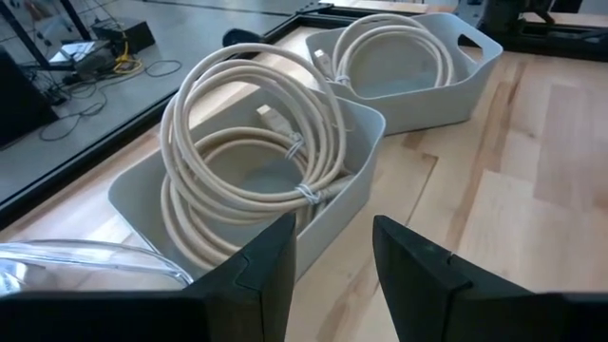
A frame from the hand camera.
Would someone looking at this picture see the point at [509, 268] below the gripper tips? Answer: yes
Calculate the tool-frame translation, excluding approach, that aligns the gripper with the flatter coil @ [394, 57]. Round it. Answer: 0.11m right, then 0.06m up
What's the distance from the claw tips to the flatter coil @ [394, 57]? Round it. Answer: 0.38m
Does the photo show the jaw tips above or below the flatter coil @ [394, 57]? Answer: below
